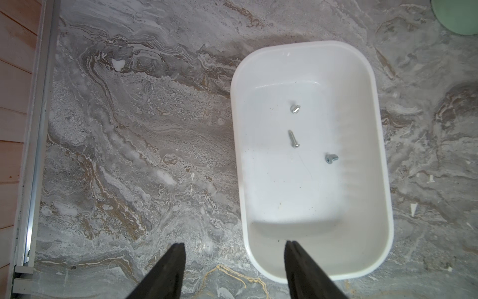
How far away along the pointing direction is the small silvery screw located at <294, 109> from the gripper fingertips? Roughly is fine.
18 cm
Sideways move to line up with the small silvery screw located at <294, 109>, please. Roughly is fine.
right: 9 cm
Based on the hand-eye camera, up or down to aim at the small silvery screw located at <294, 109>?
up
